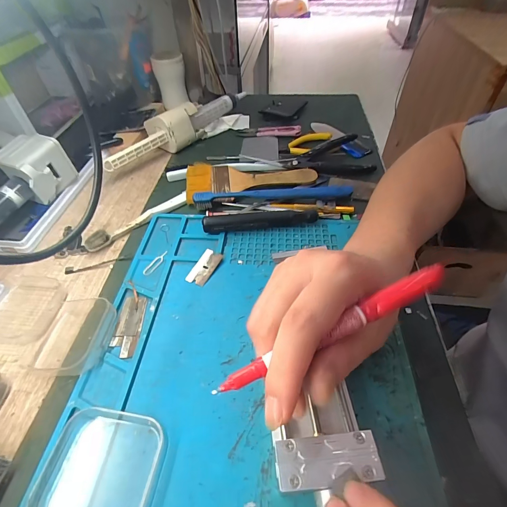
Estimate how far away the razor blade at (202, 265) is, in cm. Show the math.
Opposite edges: (212, 250), (188, 282)
True size across the line of sight ≈ 4.0 cm
Size in pixels = sqrt((212 - 188)^2 + (282 - 250)^2) = 40 px
Focal length ≈ 300 px
Distance = focal length * true size / size in pixels = 300 * 4.0 / 40 = 30.0 cm
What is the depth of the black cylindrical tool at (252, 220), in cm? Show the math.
Opposite edges: (202, 225), (318, 214)
True size across the line of sight ≈ 12.6 cm
Size in pixels = sqrt((318 - 202)^2 + (225 - 214)^2) = 117 px
Distance = focal length * true size / size in pixels = 300 * 12.6 / 117 = 32.3 cm
